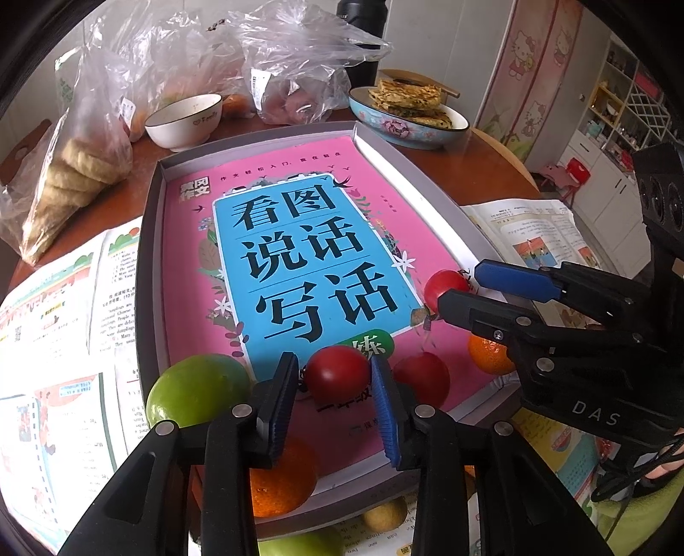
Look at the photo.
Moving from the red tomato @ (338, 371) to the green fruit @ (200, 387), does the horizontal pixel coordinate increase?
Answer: No.
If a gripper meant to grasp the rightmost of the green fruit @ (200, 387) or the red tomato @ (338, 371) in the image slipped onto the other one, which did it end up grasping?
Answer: The green fruit.
